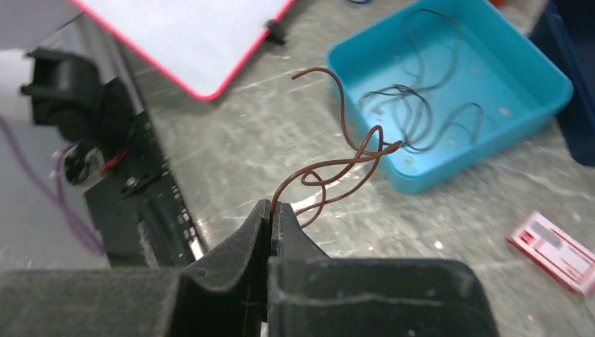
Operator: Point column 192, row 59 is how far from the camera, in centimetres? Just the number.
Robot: 45.5
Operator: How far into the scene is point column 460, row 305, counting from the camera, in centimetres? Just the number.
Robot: 3.2
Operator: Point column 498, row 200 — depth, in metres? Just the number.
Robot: 0.363
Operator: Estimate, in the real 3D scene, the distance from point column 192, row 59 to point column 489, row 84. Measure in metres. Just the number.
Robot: 0.366
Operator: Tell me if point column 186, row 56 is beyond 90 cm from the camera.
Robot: No
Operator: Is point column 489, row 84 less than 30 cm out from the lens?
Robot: No
